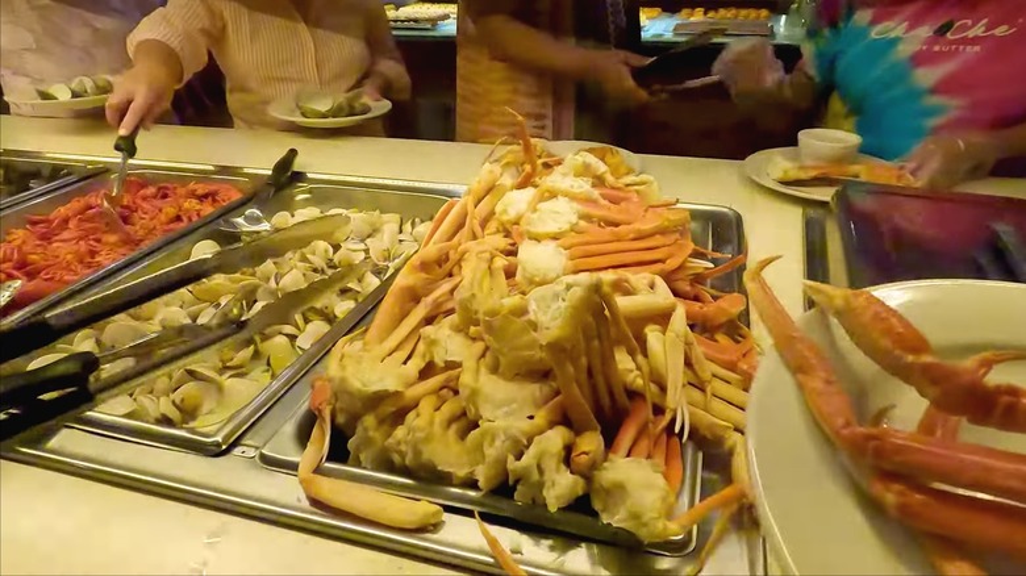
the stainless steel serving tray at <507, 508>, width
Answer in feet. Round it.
1 ft
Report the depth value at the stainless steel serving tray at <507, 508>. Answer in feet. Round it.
3 ft
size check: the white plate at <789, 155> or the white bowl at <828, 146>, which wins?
the white plate
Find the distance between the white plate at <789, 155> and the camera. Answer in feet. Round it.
5 ft
